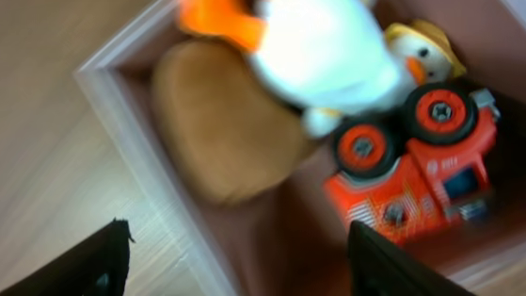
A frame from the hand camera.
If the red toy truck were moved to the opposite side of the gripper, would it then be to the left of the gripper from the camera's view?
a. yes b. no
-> a.
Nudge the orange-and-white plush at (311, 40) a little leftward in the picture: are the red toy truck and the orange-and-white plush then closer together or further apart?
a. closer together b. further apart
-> b.
